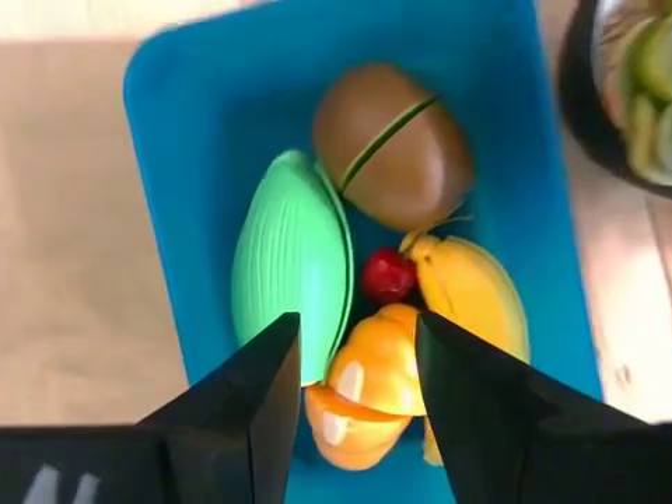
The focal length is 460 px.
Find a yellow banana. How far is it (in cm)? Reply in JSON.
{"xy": [472, 286], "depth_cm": 16.9}
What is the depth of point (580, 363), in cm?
14.1
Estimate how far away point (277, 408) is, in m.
0.075
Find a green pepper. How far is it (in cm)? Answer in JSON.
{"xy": [290, 268], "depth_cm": 16.4}
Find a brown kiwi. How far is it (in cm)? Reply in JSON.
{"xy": [395, 140], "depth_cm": 15.0}
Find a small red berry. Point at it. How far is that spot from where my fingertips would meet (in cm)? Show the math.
Where the fingertips would meet: pixel (365, 330), depth ~ 10.9 cm
Small red berry: pixel (385, 273), depth ~ 18.4 cm
Forward = object depth - fingertip depth = 18.4 - 10.9 = 7.5 cm
Right of the fingertips ~ 1.5 cm
Down from the fingertips ~ -1.0 cm
Distance = sqrt(forward**2 + right**2 + down**2) = sqrt(7.5**2 + 1.5**2 + (-1.0)**2) = 7.7 cm
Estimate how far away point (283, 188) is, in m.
0.169
